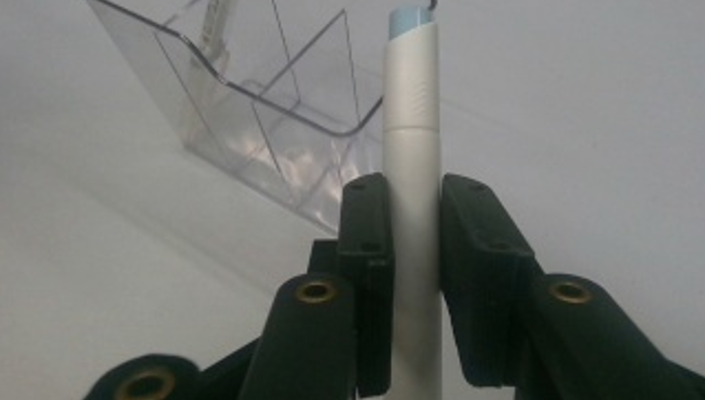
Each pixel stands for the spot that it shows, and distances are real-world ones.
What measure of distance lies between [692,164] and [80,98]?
347mm

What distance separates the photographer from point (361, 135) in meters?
0.155

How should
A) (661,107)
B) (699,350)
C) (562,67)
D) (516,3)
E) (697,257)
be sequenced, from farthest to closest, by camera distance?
(516,3) → (562,67) → (661,107) → (697,257) → (699,350)

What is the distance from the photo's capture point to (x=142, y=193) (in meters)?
0.254

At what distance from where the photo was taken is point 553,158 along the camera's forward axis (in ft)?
0.807

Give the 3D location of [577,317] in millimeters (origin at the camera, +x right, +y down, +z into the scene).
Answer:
(29, 15, 61)

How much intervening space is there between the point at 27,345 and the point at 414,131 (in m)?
0.217

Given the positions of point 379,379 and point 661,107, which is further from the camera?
point 661,107

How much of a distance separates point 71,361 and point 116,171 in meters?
0.101

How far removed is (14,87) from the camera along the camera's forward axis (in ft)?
0.998

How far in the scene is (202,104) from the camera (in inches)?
7.80

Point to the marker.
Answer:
(412, 127)

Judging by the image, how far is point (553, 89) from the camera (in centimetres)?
26.9

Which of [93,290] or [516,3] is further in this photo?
[516,3]

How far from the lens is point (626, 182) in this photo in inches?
9.27

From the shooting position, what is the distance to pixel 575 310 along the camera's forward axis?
62 mm

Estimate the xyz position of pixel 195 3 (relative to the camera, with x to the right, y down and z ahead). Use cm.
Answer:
(-6.6, -8.3, 20.1)

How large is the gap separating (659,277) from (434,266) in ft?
0.563

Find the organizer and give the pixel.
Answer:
(257, 85)
